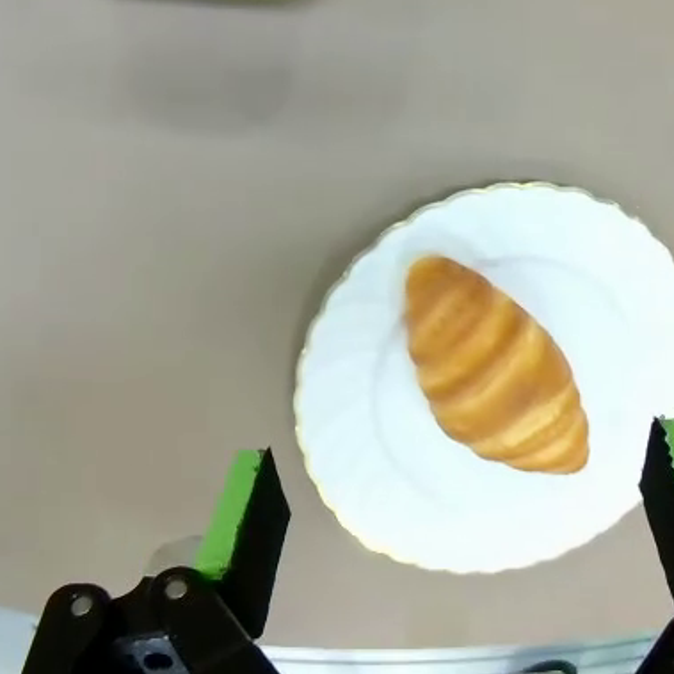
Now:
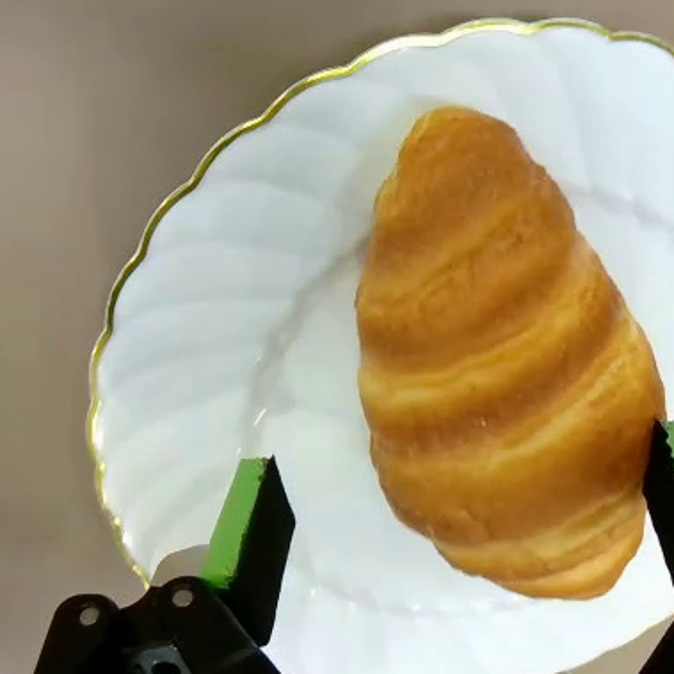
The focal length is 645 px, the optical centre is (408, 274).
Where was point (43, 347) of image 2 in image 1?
[263, 408]
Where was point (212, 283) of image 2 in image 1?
[341, 353]
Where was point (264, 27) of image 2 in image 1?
[330, 235]
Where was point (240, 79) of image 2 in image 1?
[327, 260]
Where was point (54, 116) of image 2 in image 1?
[245, 298]
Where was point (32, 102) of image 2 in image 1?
[232, 295]
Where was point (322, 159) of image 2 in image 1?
[374, 286]
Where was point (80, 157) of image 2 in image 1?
[263, 313]
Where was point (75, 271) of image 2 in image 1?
[273, 366]
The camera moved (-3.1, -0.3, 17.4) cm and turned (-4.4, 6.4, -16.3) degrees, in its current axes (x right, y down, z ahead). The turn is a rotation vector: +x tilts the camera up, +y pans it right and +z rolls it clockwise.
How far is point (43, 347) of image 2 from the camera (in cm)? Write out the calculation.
Match in image 1: (263, 408)
Lens distortion: too large to triangulate
Depth by eye: about 15.2 cm
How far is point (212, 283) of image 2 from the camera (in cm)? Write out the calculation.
Match in image 1: (341, 353)
Lens distortion: small
Without the rotation = (341, 353) rotated by (4.4, -6.4, 16.3) degrees = (256, 272)
Parallax in x = 256 - 212 = 44 px
Pixels from centre = 256 - 408 = -152 px
Depth = (focal length * move right - pixels from centre * move ahead) / parallax = (645 * (-3.1) - (-152) * 17.4) / 44 = (-1999.5 - (-2644.8)) / 44 = 645.3 / 44 = 14.7 cm
